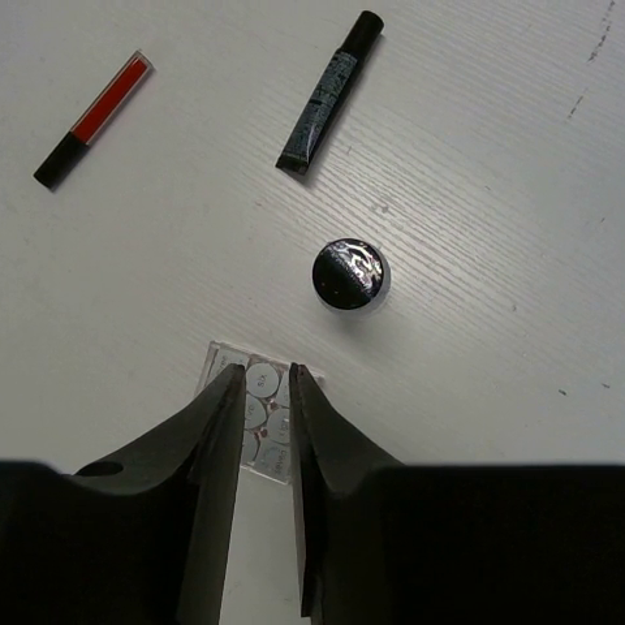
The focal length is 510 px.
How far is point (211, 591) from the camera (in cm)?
9.0
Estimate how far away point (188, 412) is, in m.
0.104
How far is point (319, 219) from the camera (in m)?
0.301
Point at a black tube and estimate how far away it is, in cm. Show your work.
Location: (344, 68)
Endpoints: (316, 85), (344, 100)
Size in pixels = √((344 − 316)² + (100 − 85)²) = 32 px
True size ≈ 1.8 cm
Distance from the camera = focal length × true size / size in pixels = 510 × 1.8 / 32 = 28.7 cm
